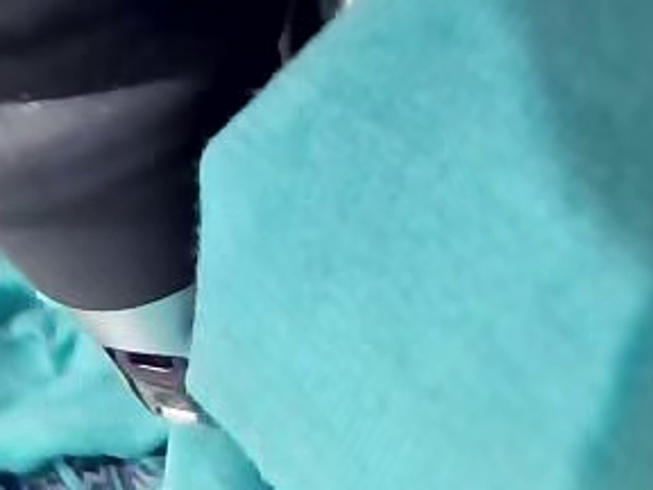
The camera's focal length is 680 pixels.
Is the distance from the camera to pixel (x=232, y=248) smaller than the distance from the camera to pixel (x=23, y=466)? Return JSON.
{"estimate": true}
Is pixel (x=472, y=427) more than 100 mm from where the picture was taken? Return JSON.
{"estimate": false}
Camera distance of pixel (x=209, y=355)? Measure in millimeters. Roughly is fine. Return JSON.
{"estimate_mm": 65}
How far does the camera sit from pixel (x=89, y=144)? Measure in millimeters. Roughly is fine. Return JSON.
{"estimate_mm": 56}
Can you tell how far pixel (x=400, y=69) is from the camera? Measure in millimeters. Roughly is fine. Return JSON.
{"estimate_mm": 47}
